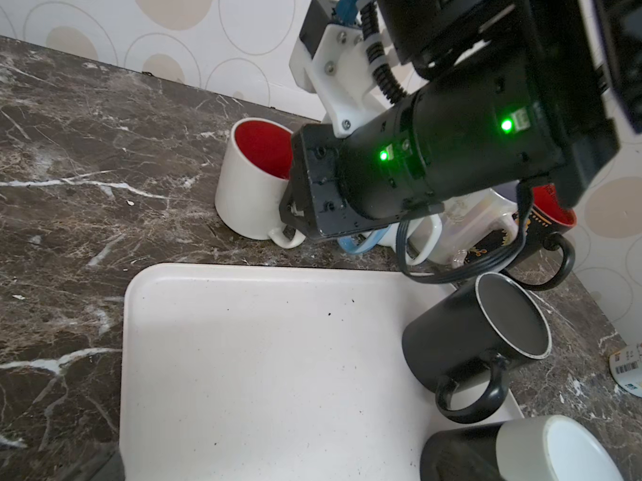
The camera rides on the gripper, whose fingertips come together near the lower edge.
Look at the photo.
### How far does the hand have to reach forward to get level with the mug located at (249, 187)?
9.1 in.

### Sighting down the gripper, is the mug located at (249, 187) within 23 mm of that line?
No.

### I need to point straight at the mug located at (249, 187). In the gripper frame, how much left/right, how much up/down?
Left 1.0 in, then up 1.3 in.

